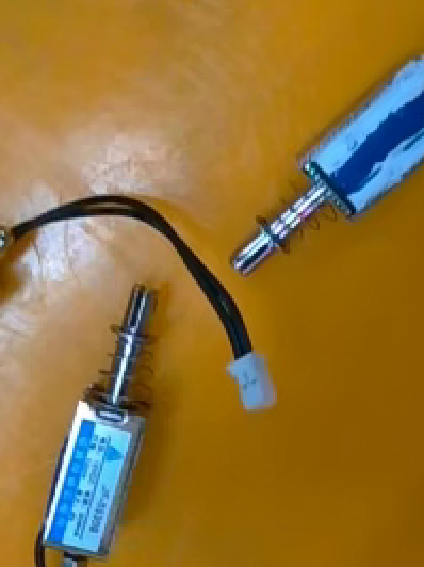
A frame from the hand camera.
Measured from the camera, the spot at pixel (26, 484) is 17.7cm away.
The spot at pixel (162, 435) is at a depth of 17.5cm.
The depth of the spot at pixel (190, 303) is 17.1cm.
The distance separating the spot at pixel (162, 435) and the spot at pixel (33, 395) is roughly 2.8cm.
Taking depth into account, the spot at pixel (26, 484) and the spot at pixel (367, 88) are 10.7cm apart.
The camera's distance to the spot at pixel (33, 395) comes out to 17.4cm.
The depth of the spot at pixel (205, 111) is 16.6cm.
